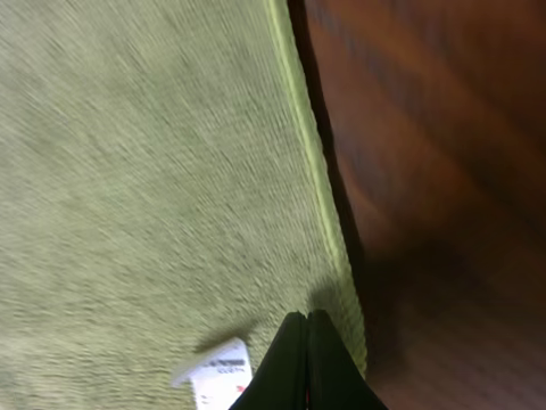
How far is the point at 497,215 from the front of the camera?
3.21 inches

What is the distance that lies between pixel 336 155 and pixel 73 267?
0.092 m

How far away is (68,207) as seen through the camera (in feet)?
0.379

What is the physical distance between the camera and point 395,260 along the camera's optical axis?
0.092m

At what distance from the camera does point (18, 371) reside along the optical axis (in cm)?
14.9

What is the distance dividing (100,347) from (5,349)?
0.044 metres

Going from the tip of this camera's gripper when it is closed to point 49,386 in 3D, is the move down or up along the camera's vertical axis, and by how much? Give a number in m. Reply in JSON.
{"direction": "down", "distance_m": 0.035}

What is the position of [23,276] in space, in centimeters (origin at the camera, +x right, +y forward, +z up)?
(-8.4, 13.1, -2.4)

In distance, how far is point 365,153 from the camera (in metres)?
0.086

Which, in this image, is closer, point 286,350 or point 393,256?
point 286,350

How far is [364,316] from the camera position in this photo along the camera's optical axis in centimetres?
10.0

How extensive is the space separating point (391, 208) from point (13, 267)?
4.94 inches

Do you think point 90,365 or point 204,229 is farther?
point 90,365

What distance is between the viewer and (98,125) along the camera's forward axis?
0.103 m

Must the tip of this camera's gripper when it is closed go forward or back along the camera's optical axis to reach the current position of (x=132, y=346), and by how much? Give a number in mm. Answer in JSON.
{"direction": "forward", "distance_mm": 34}

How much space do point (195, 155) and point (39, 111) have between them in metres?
0.047

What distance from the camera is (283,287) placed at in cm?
10.4

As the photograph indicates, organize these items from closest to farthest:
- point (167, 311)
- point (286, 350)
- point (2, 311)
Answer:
point (286, 350) → point (167, 311) → point (2, 311)

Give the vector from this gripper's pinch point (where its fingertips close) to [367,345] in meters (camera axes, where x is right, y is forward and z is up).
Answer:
(0.020, 0.008, -0.005)

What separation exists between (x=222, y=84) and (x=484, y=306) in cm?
8.5

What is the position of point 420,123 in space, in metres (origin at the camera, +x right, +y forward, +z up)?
(0.033, 0.080, 0.018)

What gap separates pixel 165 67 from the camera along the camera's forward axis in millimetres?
93

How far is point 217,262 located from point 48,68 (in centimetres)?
6.9

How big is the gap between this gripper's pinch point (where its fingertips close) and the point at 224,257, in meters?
0.031

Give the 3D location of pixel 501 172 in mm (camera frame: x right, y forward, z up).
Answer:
(51, 78, 7)

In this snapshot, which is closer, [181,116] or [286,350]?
[286,350]

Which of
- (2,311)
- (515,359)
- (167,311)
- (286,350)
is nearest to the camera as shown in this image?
(286,350)
